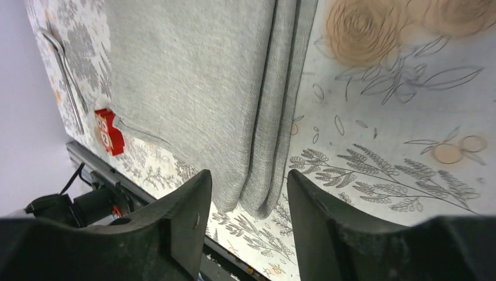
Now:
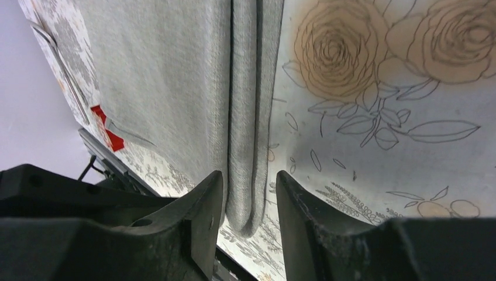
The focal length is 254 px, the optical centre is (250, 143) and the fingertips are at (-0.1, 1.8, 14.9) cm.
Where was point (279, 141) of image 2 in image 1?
[305, 112]
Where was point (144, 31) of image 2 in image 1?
[179, 24]
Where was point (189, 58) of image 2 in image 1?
[224, 44]
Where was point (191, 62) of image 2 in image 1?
[225, 48]
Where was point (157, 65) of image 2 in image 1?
[186, 54]
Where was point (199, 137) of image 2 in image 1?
[221, 120]
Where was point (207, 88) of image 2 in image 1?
[247, 62]
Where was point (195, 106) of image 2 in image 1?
[222, 89]
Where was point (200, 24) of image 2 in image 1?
[241, 11]
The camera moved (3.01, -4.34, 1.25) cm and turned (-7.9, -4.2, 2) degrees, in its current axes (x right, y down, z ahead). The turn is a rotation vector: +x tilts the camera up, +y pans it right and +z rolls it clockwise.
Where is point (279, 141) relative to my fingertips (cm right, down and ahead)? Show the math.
Same point in image 1: (305, 112)
Lens distortion: small
With the camera's turn undone = (305, 112) rotated by (7.9, 4.2, -2) degrees = (325, 72)
Disparity in y = 72 − 141 = -69 px
Pixels from centre = 72 − 143 = -71 px
Depth = (focal length × move down − pixels from centre × move ahead) ÷ disparity = (254 × (-4.34) − (-71) × 1.25) ÷ (-69) = (-1102.36 − (-88.75)) ÷ (-69) = -1013.61 ÷ (-69) = 14.7 cm
Right of the camera = (x − centre x) × depth ÷ focal length = (279 − 250) × 14.7 ÷ 254 = 1.7 cm
Down from the camera = (y − centre y) × depth ÷ focal length = (141 − 143) × 14.7 ÷ 254 = -0.1 cm
Offset = (right, down, depth) − fingertips = (1.7, -0.1, 14.7) − (-0.1, 1.8, 14.9) = (1.8, -1.9, -0.2) cm
Would the fingertips close on that exact spot? maybe
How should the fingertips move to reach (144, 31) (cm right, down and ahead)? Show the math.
Same point in image 1: (179, 24)
Lens distortion: small
With the camera's turn undone = (179, 24) rotated by (7.9, 4.2, -2) degrees = (189, -17)
Disparity in y = -17 − 31 = -48 px
Pixels from centre = -17 − 143 = -160 px
Depth = (focal length × move down − pixels from centre × move ahead) ÷ disparity = (254 × (-4.34) − (-160) × 1.25) ÷ (-48) = (-1102.36 − (-200)) ÷ (-48) = -902.36 ÷ (-48) = 18.8 cm
Right of the camera = (x − centre x) × depth ÷ focal length = (144 − 250) × 18.8 ÷ 254 = -7.8 cm
Down from the camera = (y − centre y) × depth ÷ focal length = (31 − 143) × 18.8 ÷ 254 = -8.3 cm
Offset = (right, down, depth) − fingertips = (-7.8, -8.3, 18.8) − (-0.1, 1.8, 14.9) = (-7.7, -10.1, 3.9) cm
Would the fingertips close on that exact spot? no
